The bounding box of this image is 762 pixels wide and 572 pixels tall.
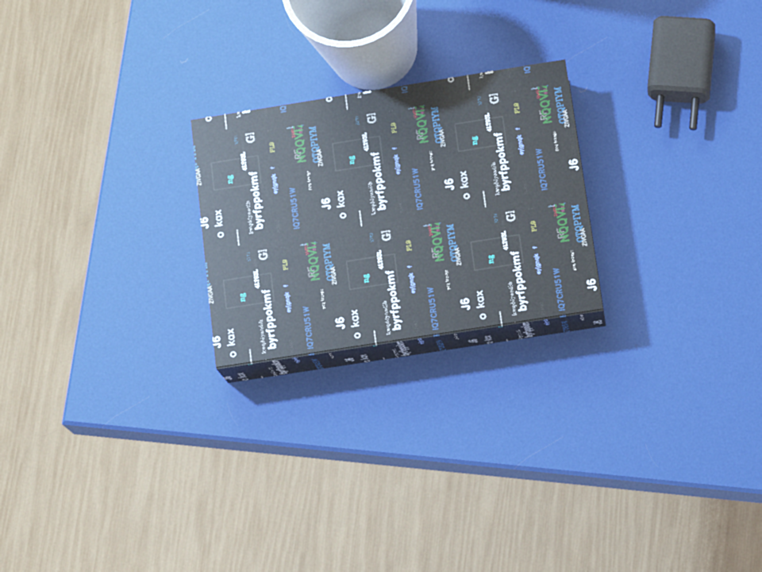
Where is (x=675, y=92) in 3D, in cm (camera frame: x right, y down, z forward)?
(15.9, -10.5, 132.6)

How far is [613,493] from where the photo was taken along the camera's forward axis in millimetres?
2097

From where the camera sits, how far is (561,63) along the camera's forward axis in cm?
132.3

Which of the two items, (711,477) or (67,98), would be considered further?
(67,98)

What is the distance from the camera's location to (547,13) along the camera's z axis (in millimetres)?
1367

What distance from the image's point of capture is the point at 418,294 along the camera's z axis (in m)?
1.299

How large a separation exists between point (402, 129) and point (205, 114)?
0.405 feet

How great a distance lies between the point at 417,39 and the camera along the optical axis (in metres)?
1.364

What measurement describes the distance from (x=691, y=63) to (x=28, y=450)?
3.338 ft

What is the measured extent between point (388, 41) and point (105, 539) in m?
0.958

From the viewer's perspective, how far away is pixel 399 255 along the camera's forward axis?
4.285 ft

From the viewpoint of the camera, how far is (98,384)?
134.4 centimetres

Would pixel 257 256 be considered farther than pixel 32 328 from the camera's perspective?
No

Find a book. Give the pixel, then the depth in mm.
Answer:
(395,222), 1311 mm

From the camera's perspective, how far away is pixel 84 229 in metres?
2.229

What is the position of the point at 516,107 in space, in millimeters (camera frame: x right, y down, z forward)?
(73, -96, 1320)

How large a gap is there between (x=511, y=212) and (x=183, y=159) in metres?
0.196
